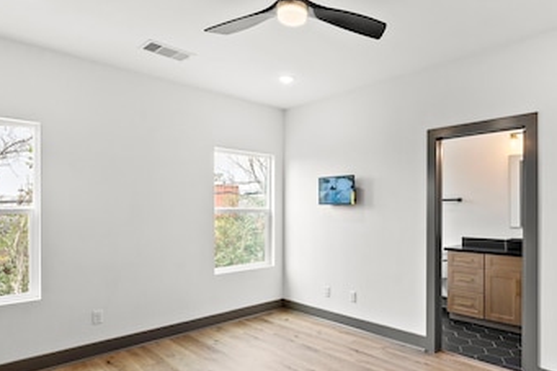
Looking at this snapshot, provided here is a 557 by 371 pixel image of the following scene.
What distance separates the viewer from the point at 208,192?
4.85 metres

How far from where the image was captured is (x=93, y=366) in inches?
149

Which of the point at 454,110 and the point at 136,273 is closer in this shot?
the point at 454,110

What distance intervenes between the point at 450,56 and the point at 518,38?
0.59 metres

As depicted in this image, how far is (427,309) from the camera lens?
12.2ft

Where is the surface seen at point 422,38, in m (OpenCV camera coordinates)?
(1.17, -1.17, 3.18)

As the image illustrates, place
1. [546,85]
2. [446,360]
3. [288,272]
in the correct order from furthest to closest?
[288,272] > [446,360] > [546,85]

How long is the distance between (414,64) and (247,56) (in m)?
1.54

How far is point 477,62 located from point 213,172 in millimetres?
3021

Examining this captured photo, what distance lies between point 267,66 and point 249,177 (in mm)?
1725

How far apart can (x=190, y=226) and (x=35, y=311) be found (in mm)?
1541

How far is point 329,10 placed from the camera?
2.25 metres

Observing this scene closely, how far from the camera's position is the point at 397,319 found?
4.00 meters

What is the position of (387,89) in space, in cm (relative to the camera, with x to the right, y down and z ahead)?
(118, -100, 420)

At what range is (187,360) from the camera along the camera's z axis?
12.5 ft

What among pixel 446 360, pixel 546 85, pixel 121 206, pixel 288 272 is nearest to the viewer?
pixel 546 85

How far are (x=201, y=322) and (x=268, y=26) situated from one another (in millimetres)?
3207

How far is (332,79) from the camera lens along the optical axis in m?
4.28

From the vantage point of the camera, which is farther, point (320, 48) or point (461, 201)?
point (461, 201)

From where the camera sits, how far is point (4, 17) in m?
3.33

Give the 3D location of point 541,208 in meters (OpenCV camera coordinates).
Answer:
(2.06, 0.18, 2.90)

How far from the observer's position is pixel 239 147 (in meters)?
5.12

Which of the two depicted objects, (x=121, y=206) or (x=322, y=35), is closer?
(x=322, y=35)
